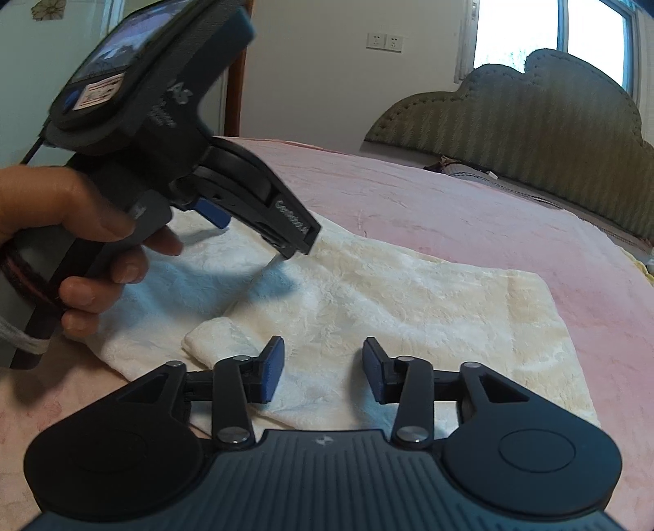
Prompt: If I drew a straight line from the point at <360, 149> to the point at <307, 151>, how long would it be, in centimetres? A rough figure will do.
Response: about 87 cm

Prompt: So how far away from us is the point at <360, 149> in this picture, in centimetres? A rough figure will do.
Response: about 144 cm

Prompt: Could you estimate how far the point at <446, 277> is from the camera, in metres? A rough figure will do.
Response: about 0.22 m

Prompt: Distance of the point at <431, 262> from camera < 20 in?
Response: yes

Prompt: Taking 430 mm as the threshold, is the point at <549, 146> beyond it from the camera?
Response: yes

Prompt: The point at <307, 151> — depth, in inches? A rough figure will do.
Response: about 27 in

